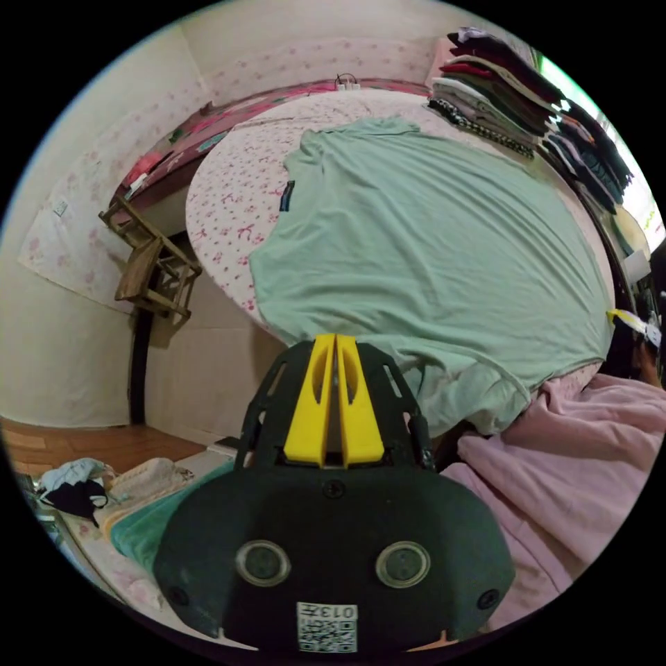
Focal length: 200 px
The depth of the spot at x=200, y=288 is 98 centimeters.
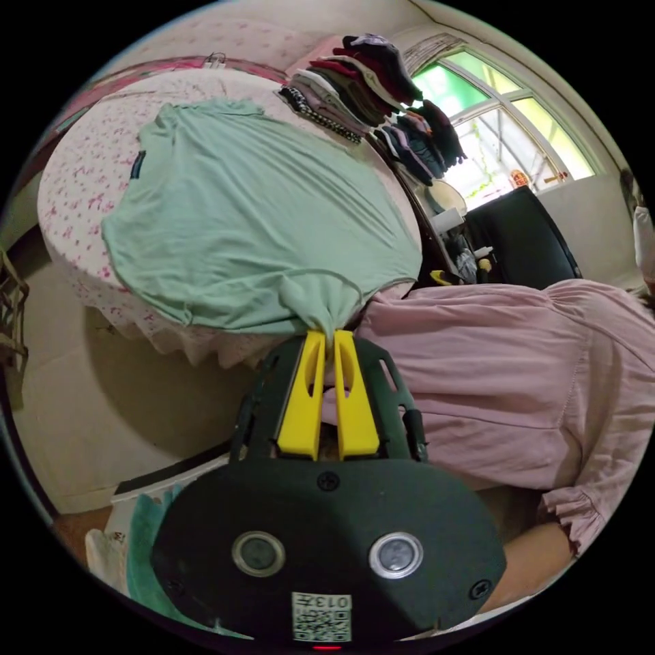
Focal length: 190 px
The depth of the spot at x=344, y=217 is 30 centimeters.
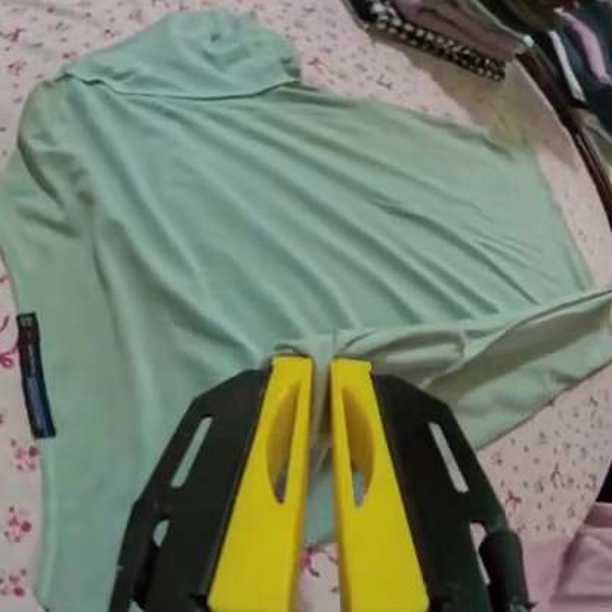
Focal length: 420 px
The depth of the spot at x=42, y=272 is 20 centimeters.
